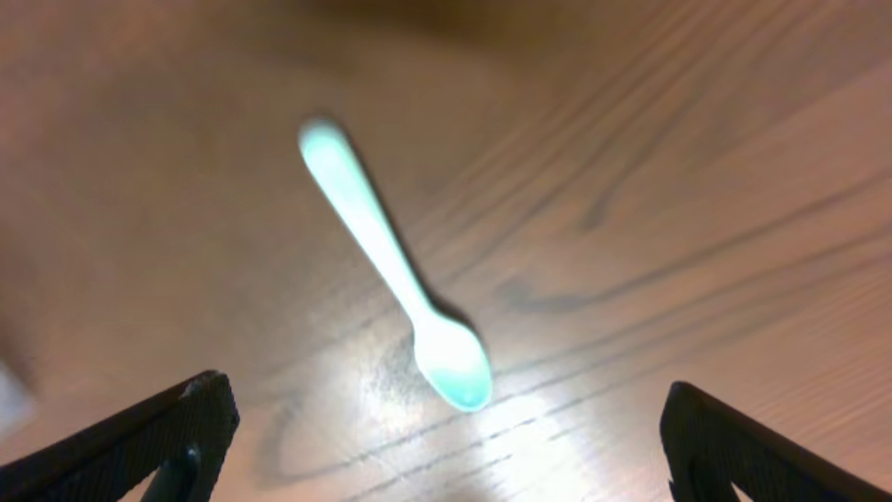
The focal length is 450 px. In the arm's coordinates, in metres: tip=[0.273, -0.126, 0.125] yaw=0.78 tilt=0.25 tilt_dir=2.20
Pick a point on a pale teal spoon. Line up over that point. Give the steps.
Pale teal spoon: pixel (450, 356)
Where the gripper would land: (432, 271)
Error right in the image ≈ 0.009 m
Error up in the image ≈ -0.044 m
Image right, in the arm's axes = (cos(yaw), sin(yaw)) = (cos(0.78), sin(0.78)) = (0.711, 0.703)
Image up, in the arm's axes = (-sin(yaw), cos(yaw)) = (-0.703, 0.711)
Move = error right · image right + error up · image up = 0.009 · (0.711, 0.703) + (-0.044) · (-0.703, 0.711) = (0.037, -0.025) m
Goal = tip + move = (0.273, -0.126) + (0.037, -0.025) = (0.310, -0.151) m
Distance to move = √(0.037² + (-0.025)²) = 0.045 m
Lined up to begin with (within 0.02 m)? 0.045 ≥ 0.02, so no
